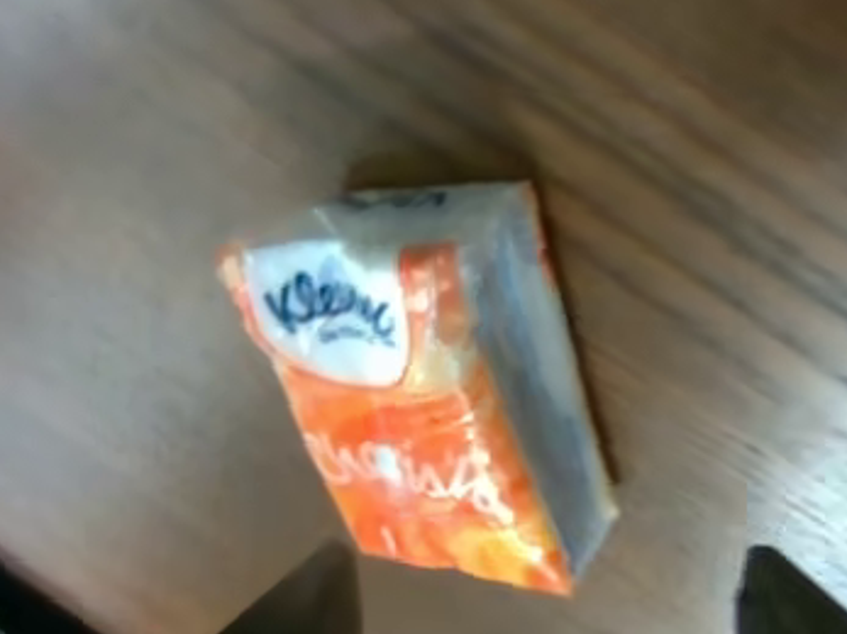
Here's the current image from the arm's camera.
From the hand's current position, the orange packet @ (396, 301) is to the left.
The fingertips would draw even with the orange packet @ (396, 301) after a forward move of 3.0 cm.
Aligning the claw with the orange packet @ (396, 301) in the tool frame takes 2.1 cm to the left and 2.4 cm up.
